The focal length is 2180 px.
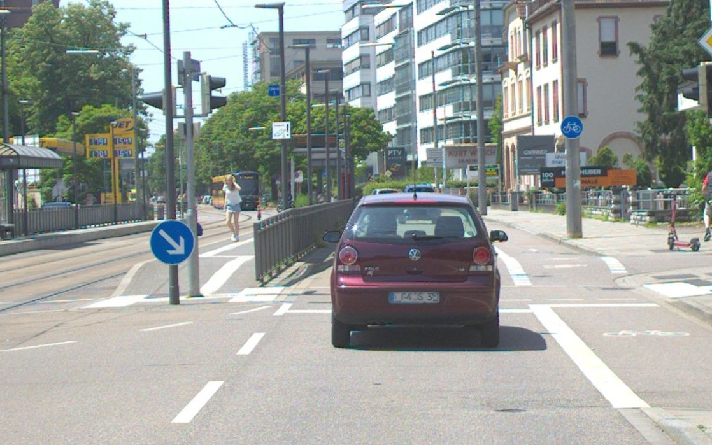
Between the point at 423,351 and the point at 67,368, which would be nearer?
the point at 67,368

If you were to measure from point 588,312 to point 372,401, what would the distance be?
10352 mm

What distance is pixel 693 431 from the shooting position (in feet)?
42.0

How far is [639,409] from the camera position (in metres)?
14.5

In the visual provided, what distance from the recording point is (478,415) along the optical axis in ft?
46.1

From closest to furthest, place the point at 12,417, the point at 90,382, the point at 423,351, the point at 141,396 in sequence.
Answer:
the point at 12,417, the point at 141,396, the point at 90,382, the point at 423,351

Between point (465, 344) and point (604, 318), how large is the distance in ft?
14.2

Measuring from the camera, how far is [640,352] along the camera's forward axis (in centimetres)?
1934

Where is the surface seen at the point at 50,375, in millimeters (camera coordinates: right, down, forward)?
(-2446, 1217, 17540)

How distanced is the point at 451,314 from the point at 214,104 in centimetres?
976

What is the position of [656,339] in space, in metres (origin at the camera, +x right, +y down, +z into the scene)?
(2.92, 1.13, 21.18)

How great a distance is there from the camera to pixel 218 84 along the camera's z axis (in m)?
30.6

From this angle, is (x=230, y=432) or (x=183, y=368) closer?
(x=230, y=432)

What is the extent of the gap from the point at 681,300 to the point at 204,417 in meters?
14.7

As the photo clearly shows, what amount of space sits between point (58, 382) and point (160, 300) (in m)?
11.6

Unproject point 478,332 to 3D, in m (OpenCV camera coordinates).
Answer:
(1.23, 1.10, 21.89)

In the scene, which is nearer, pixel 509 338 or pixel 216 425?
pixel 216 425

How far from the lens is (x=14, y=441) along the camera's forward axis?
1292 cm

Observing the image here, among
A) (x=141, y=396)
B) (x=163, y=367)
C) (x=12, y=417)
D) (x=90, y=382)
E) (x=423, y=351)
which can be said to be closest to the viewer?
(x=12, y=417)

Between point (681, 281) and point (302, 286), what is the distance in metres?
5.56

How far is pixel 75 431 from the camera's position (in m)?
13.2

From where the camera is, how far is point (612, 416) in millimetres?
14012

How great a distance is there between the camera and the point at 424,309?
19763mm
